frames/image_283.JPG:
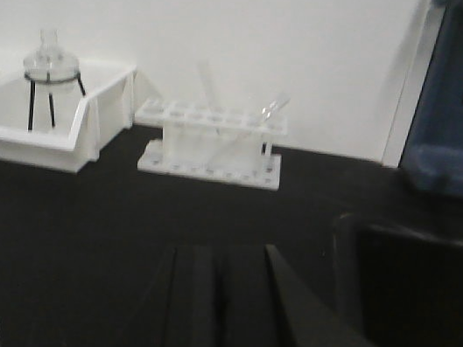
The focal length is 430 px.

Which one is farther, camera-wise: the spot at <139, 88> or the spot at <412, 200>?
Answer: The spot at <139, 88>
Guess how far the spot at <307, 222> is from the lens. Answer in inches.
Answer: About 22.9in
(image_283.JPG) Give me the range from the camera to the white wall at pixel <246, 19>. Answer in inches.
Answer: About 26.8in
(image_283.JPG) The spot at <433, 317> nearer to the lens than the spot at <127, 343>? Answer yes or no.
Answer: No
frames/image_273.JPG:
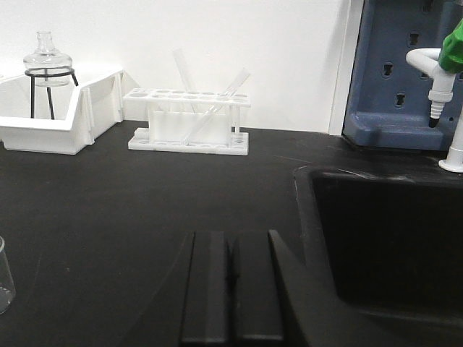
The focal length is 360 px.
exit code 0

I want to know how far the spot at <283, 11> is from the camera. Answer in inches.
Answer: About 26.8in
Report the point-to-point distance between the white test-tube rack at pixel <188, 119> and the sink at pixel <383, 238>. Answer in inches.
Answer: About 15.5in
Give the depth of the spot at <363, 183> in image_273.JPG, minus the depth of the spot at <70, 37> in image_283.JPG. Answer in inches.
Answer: -6.9in
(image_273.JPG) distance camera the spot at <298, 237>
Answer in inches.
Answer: About 16.8in
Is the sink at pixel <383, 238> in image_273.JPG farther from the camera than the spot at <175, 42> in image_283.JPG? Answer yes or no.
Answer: No
